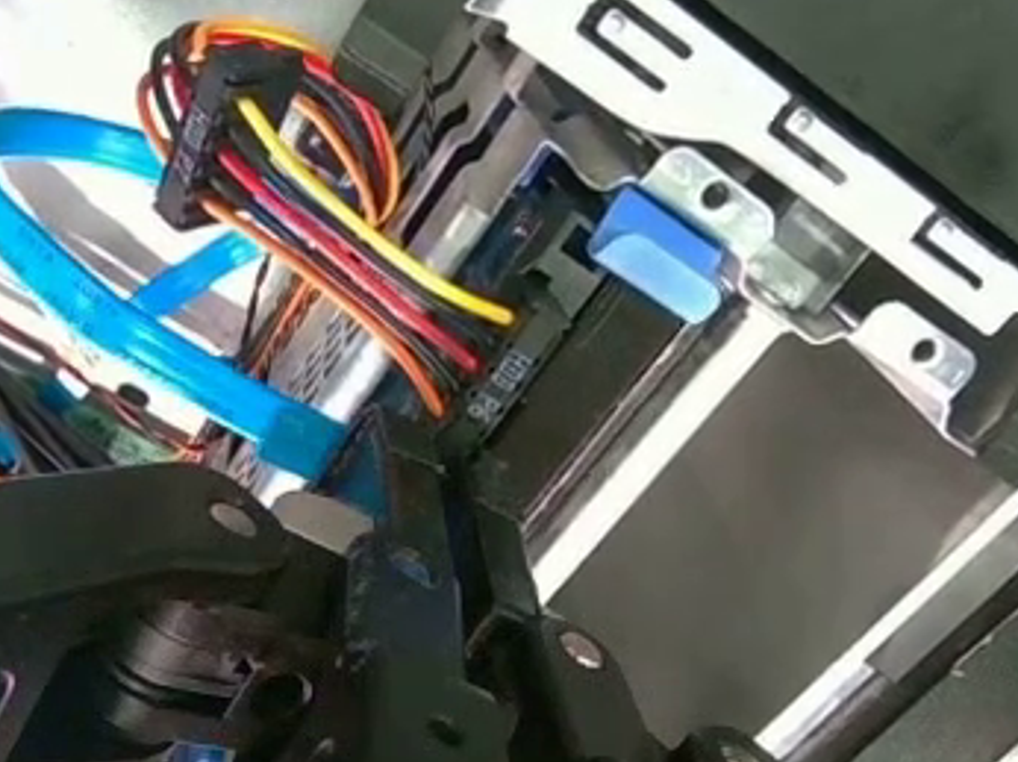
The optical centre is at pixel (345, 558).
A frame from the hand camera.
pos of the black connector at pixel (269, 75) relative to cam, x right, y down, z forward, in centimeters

(-1.0, -6.3, 15.1)

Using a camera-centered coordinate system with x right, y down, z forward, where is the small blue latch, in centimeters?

(3.6, -3.8, 14.0)

